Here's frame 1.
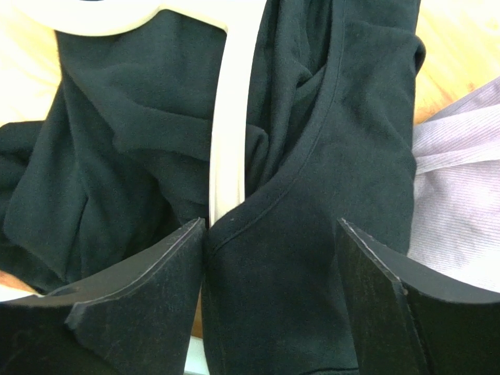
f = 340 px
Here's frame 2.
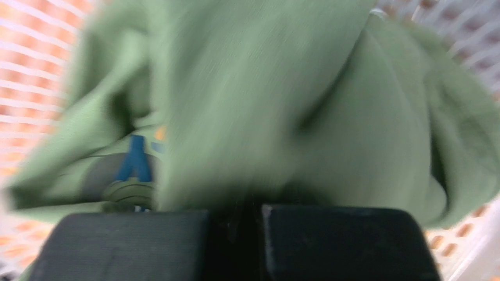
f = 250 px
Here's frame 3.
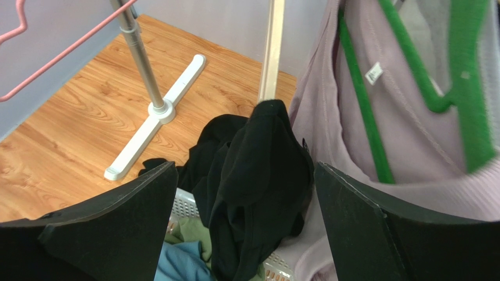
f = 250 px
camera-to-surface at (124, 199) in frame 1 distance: 6.8 in
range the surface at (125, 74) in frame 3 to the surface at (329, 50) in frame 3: 22.5 in
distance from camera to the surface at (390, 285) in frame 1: 3.0 in
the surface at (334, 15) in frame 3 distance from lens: 9.5 in
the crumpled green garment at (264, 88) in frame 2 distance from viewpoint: 3.1 in
